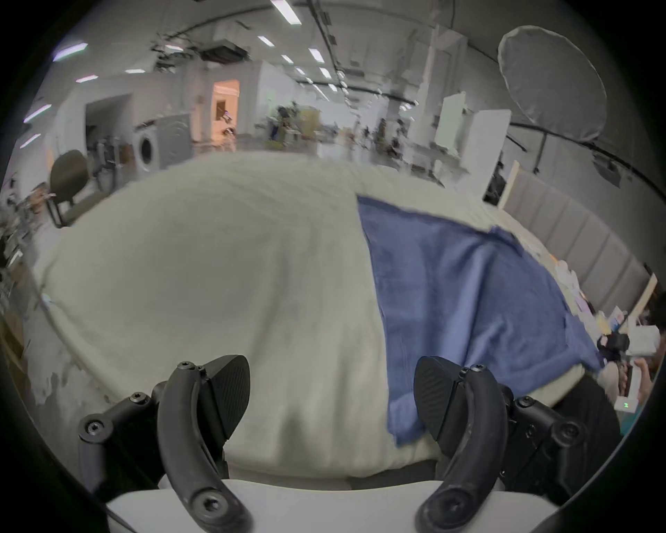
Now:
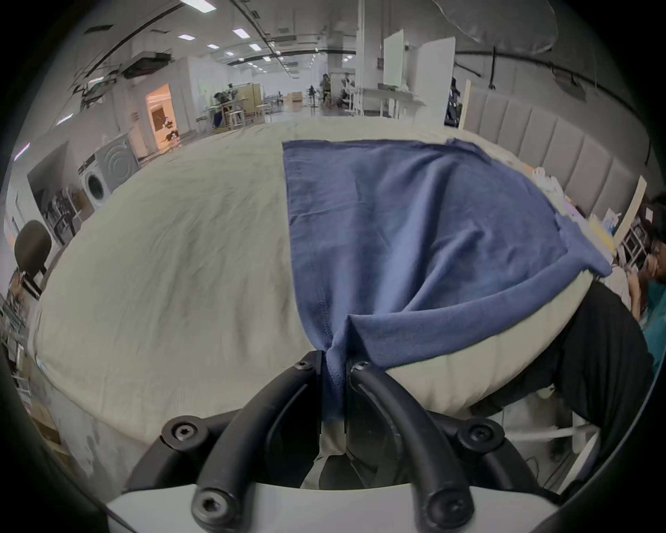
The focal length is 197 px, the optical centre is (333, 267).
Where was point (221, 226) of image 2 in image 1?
[312, 267]
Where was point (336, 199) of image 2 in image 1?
[410, 274]
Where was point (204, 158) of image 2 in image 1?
[276, 177]
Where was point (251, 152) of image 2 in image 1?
[325, 191]
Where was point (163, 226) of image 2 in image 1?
[243, 238]
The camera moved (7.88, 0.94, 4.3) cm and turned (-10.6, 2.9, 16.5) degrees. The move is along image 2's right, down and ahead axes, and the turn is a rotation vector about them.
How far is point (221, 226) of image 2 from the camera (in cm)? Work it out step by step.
In image 1: (312, 267)
Lens distortion: too large to triangulate
Estimated depth ~ 18.8 cm
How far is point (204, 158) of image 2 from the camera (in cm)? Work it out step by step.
In image 1: (276, 177)
Lens distortion: too large to triangulate
Estimated depth ~ 39.2 cm
